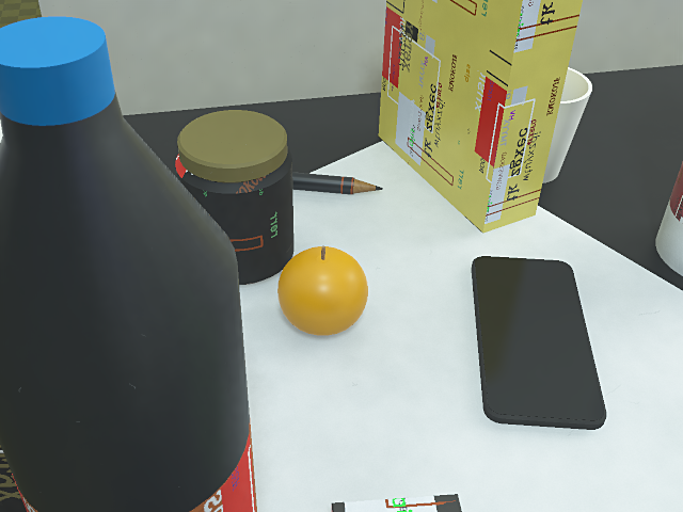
Query: How far is pixel (340, 292) from me, looking through this camera?
Result: From where the picture was taken, pixel (340, 292) is about 52.5 cm away.
Query: Where along the depth axis is the jar at (242, 186), counting from the camera?
Result: The range from the camera to the jar at (242, 186) is 54.0 cm.
Query: Give the 3D distance separating the phone at (534, 345) and pixel (578, 394).
Result: The distance separating the phone at (534, 345) and pixel (578, 394) is roughly 4.8 cm.
Query: Compute the depth of pixel (578, 394) in camera coordinates.
Result: The range from the camera to pixel (578, 394) is 51.4 cm.
Query: Is the phone at (534, 345) more than 30 cm from where the picture was taken? Write 1 for yes and 0 for no.
Result: 1
Query: How far off is pixel (348, 207) from whoever took this picture?
Result: Pixel (348, 207) sits 67.7 cm from the camera.
Query: Of pixel (485, 489) and pixel (558, 171), which lies nearer to the camera?
Result: Between pixel (485, 489) and pixel (558, 171), the one that comes first in depth is pixel (485, 489).
Query: Check which of pixel (429, 157) and pixel (113, 102) is farther from the camera.
Result: Depth comparison of pixel (429, 157) and pixel (113, 102): the farther is pixel (429, 157).
